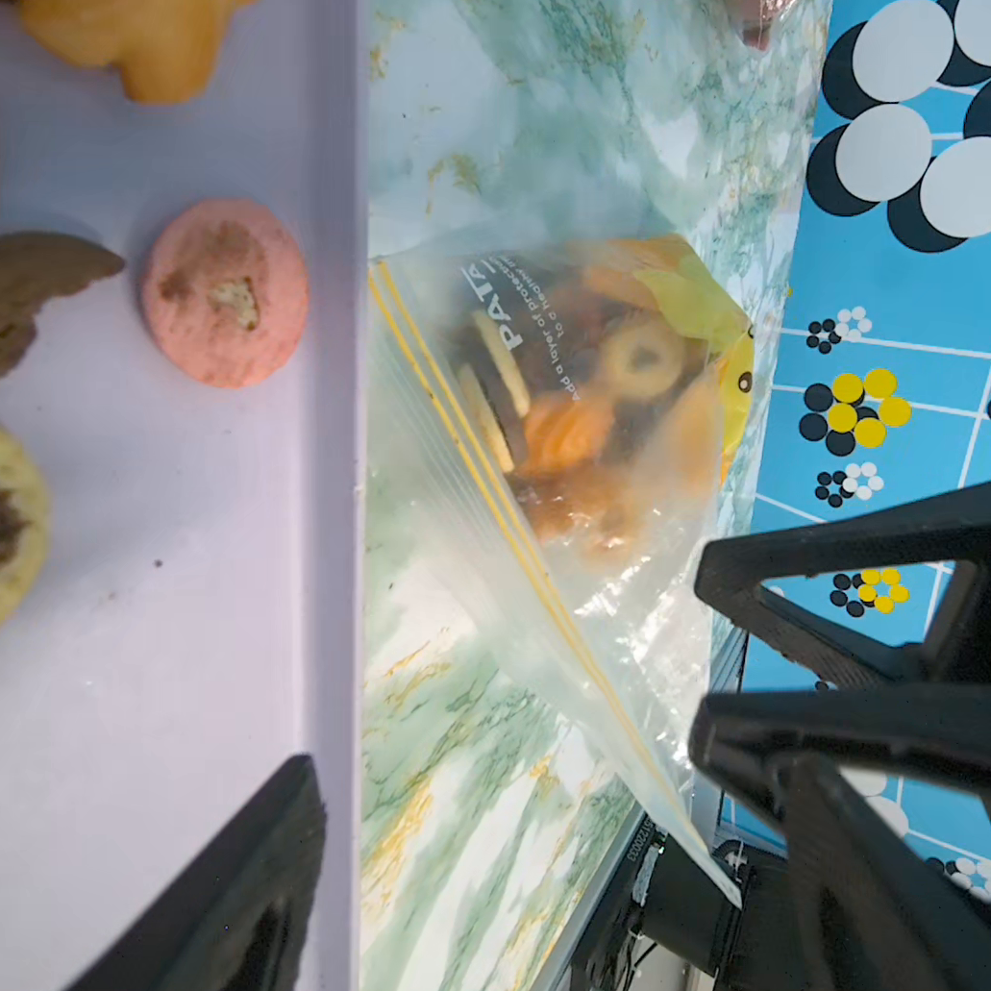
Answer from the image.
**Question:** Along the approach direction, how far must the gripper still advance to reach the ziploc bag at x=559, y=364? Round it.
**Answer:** 13 cm.

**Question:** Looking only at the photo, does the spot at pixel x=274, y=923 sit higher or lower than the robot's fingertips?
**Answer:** Lower.

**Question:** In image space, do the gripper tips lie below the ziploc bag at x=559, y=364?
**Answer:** Yes.

